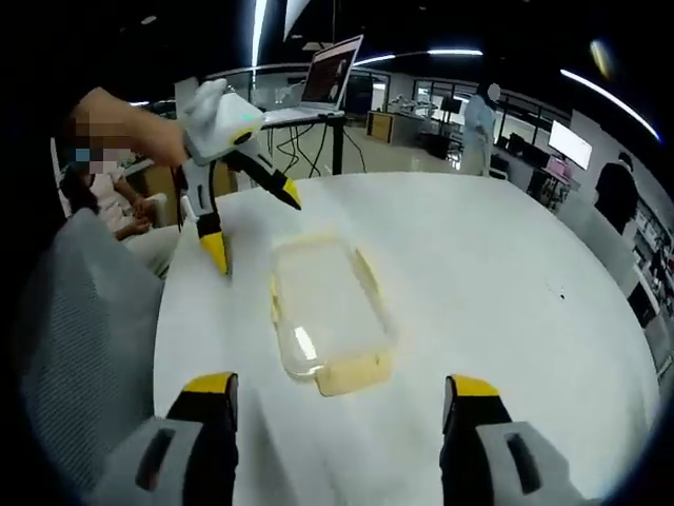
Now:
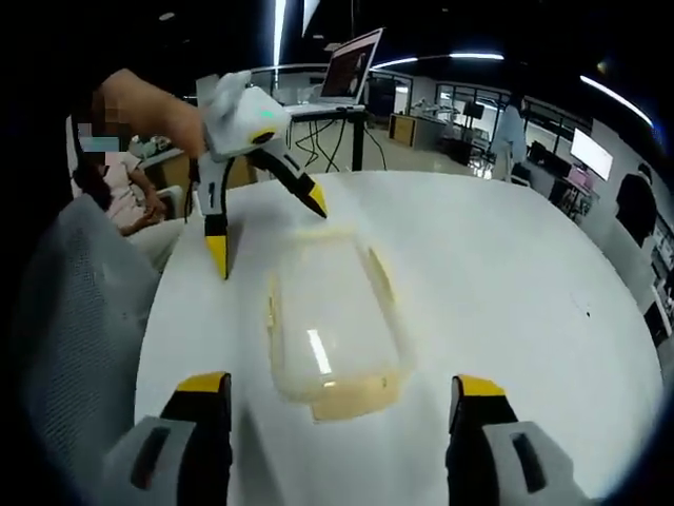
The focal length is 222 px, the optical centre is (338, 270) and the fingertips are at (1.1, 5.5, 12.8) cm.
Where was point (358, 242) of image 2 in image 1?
[345, 245]
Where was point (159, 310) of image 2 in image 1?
[166, 314]
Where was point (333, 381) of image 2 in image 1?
[333, 361]
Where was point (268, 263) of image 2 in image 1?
[266, 265]
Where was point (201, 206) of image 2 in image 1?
[193, 208]
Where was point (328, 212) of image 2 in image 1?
[302, 205]
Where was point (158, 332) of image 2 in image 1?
[168, 334]
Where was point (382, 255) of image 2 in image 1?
[368, 254]
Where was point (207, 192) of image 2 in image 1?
[197, 194]
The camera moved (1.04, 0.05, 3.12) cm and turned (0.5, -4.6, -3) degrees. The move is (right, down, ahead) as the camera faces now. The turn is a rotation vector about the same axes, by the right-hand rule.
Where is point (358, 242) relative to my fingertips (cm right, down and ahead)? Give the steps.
Match in image 1: (345, 245)
Lens distortion: small
With the camera's turn undone = (345, 245) rotated by (-0.5, 4.6, 3) degrees = (364, 248)
Shift in x = 364 - 358 = 6 px, too small to triangulate
Depth by eye ≈ 27.2 cm
Right of the camera = (x - centre x) · depth / focal length = (358 - 338) · 27.2 / 222 = 2.5 cm
Down from the camera = (y - centre y) · depth / focal length = (242 - 270) · 27.2 / 222 = -3.4 cm
From the fingertips = (right, down, depth) - fingertips = (2.5, -3.4, 27.2) - (1.1, 5.5, 12.8) = (1.4, -8.9, 14.4) cm
Between the fingers? no
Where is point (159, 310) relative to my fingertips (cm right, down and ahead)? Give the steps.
Match in image 1: (166, 314)
Lens distortion: too large to triangulate
Depth by eye ≈ 18.2 cm
Right of the camera ≈ -19.7 cm
Down from the camera ≈ 4.4 cm
From the fingertips = (right, down, depth) - fingertips = (-19.7, 4.4, 18.2) - (1.1, 5.5, 12.8) = (-20.8, -1.1, 5.4) cm
Between the fingers? no
